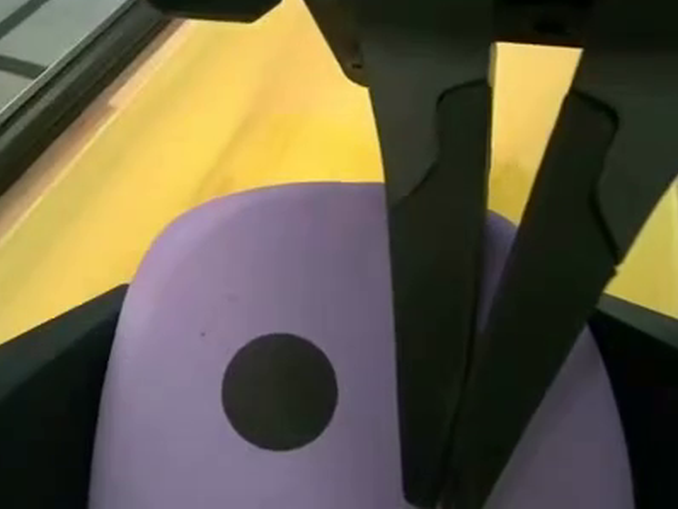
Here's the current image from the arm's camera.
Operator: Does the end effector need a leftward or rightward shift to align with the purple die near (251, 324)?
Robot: Left.
